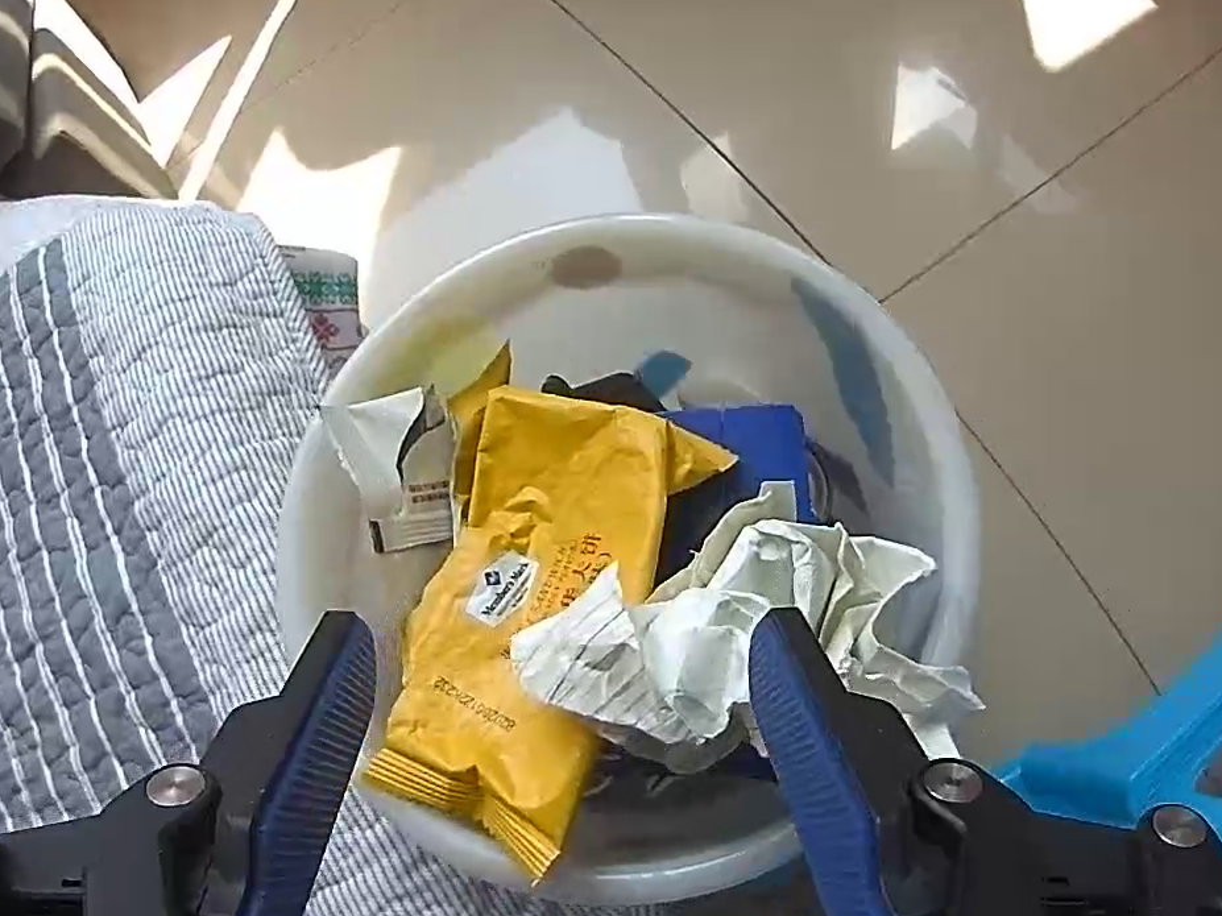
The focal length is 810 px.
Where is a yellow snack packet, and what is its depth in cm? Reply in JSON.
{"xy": [570, 479], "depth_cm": 21.1}
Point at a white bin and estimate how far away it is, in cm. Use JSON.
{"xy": [584, 299], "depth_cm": 25.4}
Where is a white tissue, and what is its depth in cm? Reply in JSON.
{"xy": [658, 675], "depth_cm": 15.6}
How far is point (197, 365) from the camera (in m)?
0.317
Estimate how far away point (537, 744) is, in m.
0.179
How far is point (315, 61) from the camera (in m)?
0.800
